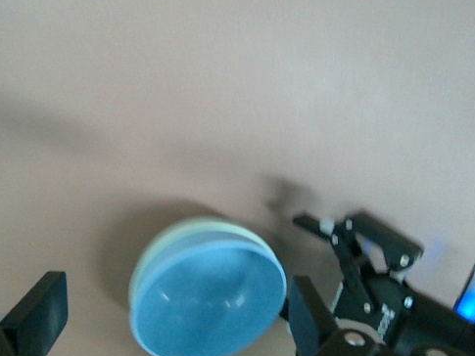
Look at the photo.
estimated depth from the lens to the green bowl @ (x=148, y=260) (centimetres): 31.1
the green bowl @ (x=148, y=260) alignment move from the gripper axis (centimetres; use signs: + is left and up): [+3.5, -4.0]
